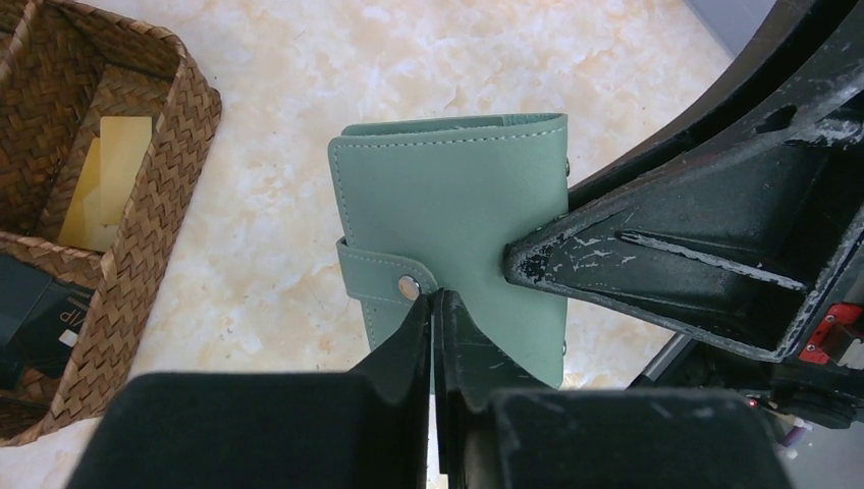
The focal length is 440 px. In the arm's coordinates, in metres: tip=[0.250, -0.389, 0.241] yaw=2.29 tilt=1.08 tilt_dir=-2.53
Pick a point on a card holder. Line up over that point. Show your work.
Card holder: pixel (459, 194)
Going straight down, the gripper lands at: (439, 301)
Gap right in the picture ~ 0.001 m
Gap up in the picture ~ 0.032 m
Picture right, in the arm's axes = (cos(yaw), sin(yaw)) = (cos(2.29), sin(2.29)) = (-0.659, 0.752)
Picture up, in the arm's axes = (-sin(yaw), cos(yaw)) = (-0.752, -0.659)
Move = gap right * picture right + gap up * picture up = 0.001 * (-0.659, 0.752) + 0.032 * (-0.752, -0.659) = (-0.025, -0.020) m
Goal = tip + move = (0.250, -0.389) + (-0.025, -0.020) = (0.225, -0.409) m
Distance to move = sqrt((-0.025)**2 + (-0.020)**2) = 0.032 m
Already lined up (within 0.02 m)? 0.032 >= 0.02, so no
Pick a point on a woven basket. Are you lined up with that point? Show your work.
Woven basket: pixel (153, 143)
Going straight down, the gripper lands at: (439, 301)
Gap right in the picture ~ -0.156 m
Gap up in the picture ~ 0.105 m
Picture right, in the arm's axes = (cos(yaw), sin(yaw)) = (cos(2.29), sin(2.29)) = (-0.659, 0.752)
Picture up, in the arm's axes = (-sin(yaw), cos(yaw)) = (-0.752, -0.659)
Move = gap right * picture right + gap up * picture up = -0.156 * (-0.659, 0.752) + 0.105 * (-0.752, -0.659) = (0.024, -0.187) m
Goal = tip + move = (0.250, -0.389) + (0.024, -0.187) = (0.274, -0.576) m
Distance to move = sqrt(0.024**2 + (-0.187)**2) = 0.189 m
Lined up (within 0.02 m)? 0.189 >= 0.02, so no
